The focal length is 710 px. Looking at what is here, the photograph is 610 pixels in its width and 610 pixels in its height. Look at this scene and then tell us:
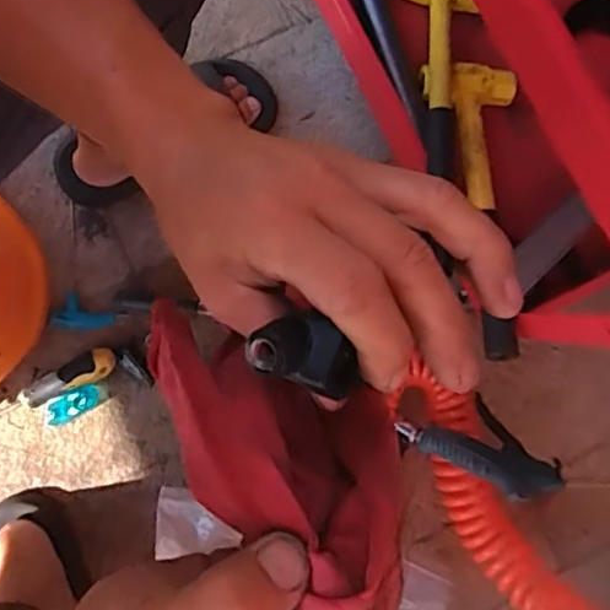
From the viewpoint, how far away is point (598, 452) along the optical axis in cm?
86.7

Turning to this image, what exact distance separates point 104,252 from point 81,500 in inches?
10.47

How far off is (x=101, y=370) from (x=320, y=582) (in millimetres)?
565

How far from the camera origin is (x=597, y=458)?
866 mm

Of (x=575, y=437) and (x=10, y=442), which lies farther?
(x=575, y=437)

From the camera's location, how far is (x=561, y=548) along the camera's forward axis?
0.843 m

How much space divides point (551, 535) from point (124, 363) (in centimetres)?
49.1

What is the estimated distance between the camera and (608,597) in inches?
33.48

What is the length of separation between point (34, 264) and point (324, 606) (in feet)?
1.990

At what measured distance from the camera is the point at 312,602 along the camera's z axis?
23.9cm

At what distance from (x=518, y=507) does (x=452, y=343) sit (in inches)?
24.99

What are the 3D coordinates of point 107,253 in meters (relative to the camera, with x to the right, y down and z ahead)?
(-0.228, -0.060, 0.794)

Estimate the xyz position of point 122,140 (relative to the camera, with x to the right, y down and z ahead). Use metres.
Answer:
(-0.078, -0.070, 0.288)

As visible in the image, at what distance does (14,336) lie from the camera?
71.4 centimetres

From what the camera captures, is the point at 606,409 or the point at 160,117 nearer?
the point at 160,117

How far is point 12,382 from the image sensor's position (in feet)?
2.582

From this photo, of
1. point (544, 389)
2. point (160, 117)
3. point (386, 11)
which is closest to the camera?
point (160, 117)

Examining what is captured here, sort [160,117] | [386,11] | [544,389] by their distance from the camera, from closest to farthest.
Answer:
[160,117], [386,11], [544,389]

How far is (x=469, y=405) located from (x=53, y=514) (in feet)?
1.502

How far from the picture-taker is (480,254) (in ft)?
0.806

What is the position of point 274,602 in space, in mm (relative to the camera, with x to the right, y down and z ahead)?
(-11, 89, 237)

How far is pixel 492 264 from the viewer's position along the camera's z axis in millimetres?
247
